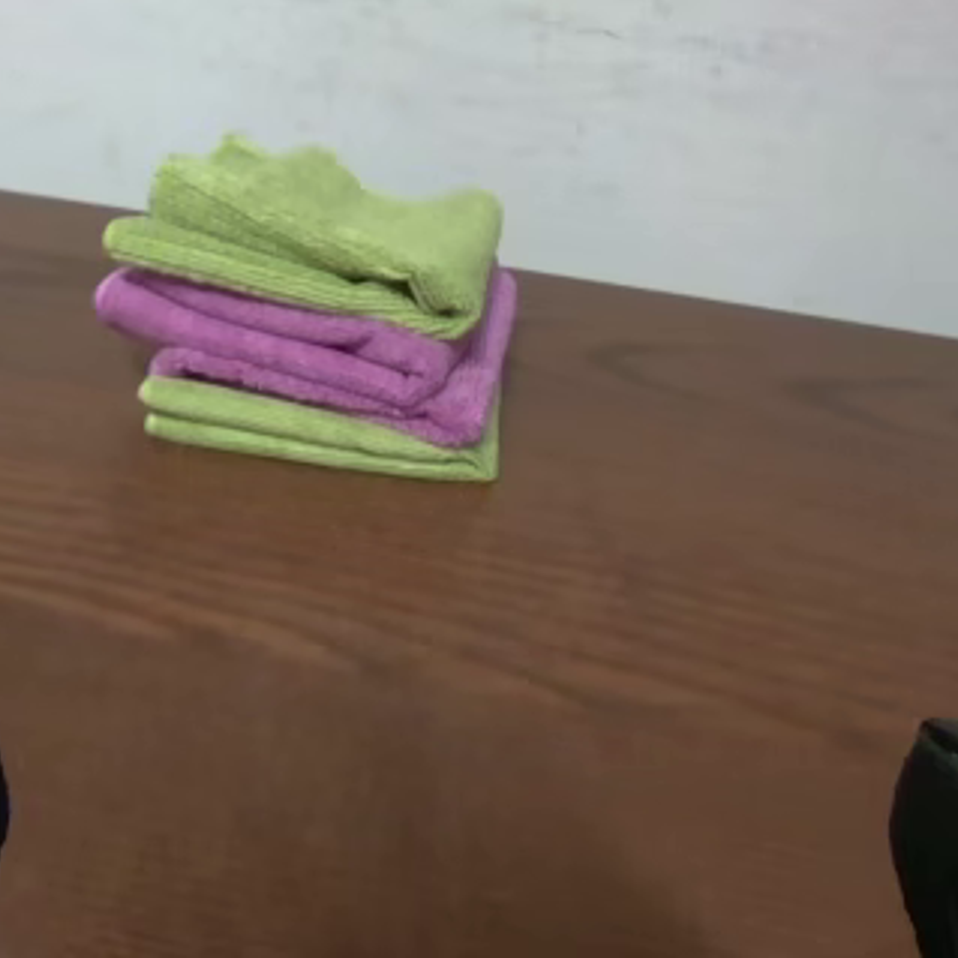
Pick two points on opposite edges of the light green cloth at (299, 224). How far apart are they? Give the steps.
Physical size ≈ 14.5 cm
Edge pixels: (152, 191), (492, 268)
Size in the image = √((492 - 152)² + (268 - 191)²) = 349 px
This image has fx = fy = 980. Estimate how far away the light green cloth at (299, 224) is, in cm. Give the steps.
Depth = focal length · physical size / size in the image = 980 · 14.5 / 349 = 40.7 cm
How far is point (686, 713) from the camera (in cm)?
32.7
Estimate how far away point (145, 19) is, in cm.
61.9
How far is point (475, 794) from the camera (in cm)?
29.1
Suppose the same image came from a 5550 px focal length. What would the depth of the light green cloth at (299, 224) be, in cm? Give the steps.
Depth = focal length · physical size / size in the image = 5550 · 14.5 / 349 = 230.6 cm
